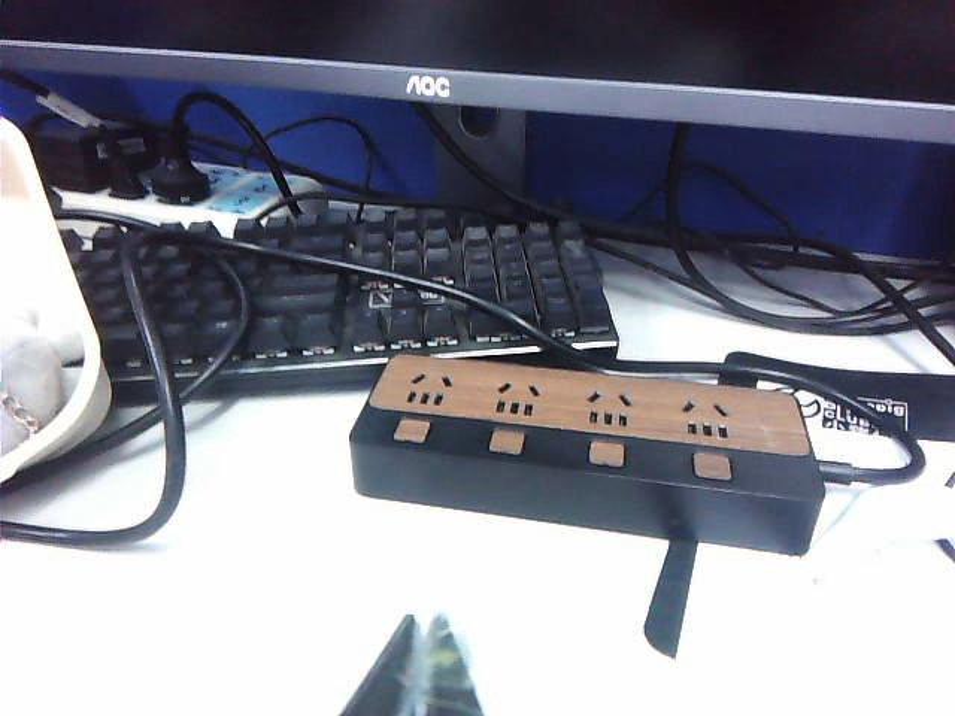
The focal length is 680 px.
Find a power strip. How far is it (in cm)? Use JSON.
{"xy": [642, 455], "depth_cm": 28.9}
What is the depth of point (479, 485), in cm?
29.4
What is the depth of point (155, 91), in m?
0.539
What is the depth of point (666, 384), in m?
0.331
